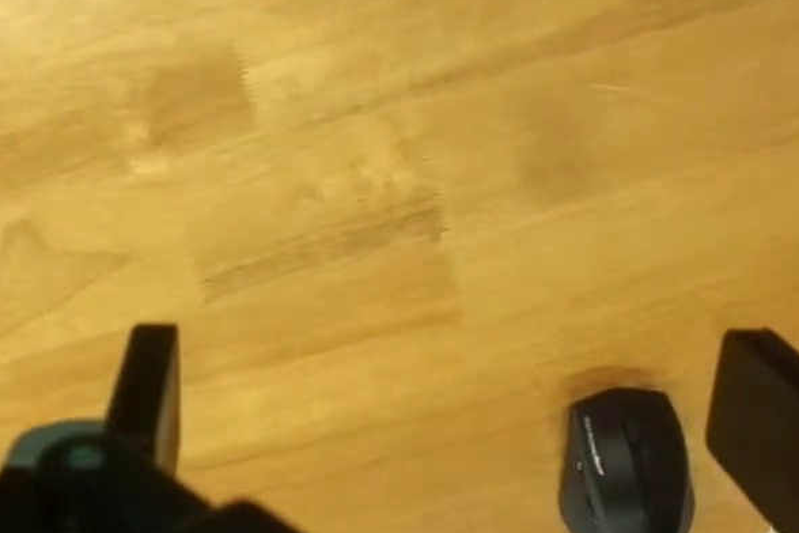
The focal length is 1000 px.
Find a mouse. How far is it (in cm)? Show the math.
Pixel: (631, 490)
Opposite edges: (560, 479), (690, 479)
Apparent size = 690 - 560 = 130 px
Real size ≈ 6.6 cm
Distance from the camera = focal length · real size / apparent size = 1000 · 6.6 / 130 = 50.8 cm
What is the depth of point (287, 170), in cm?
53.5
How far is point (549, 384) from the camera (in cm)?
54.8
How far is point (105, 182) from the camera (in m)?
0.53
